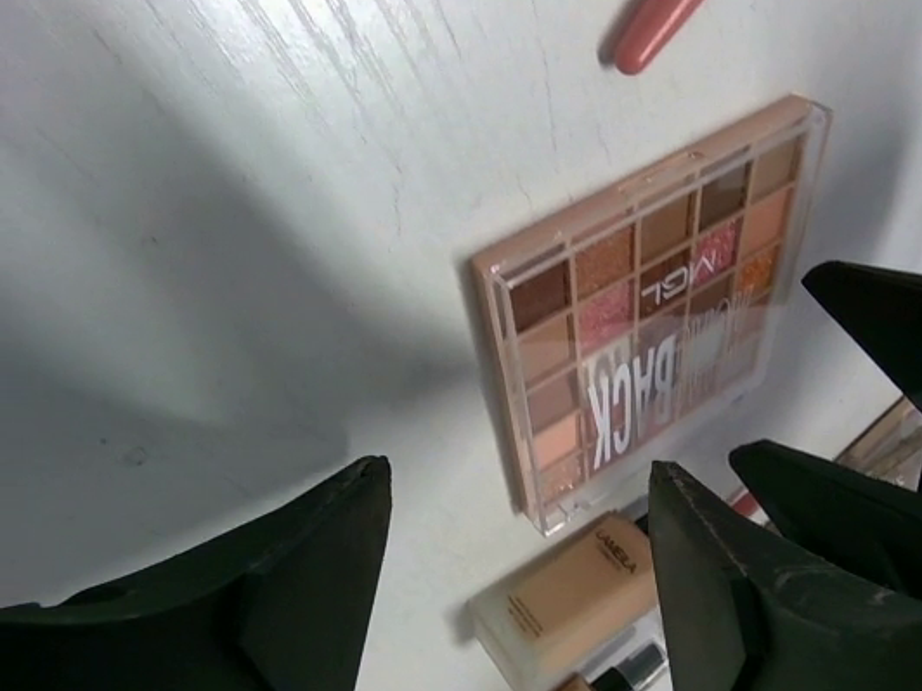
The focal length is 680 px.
1. Compared with the gripper, is the small multicolour palette at (633, 303) farther left? (yes/no)
No
2. If the gripper moves right, does it get farther from the beige bottle at (576, 598)? (yes/no)
No
3. After a forward step of 7 cm, would the gripper's fingertips sit beyond the small multicolour palette at (633, 303)? (yes/no)
Yes
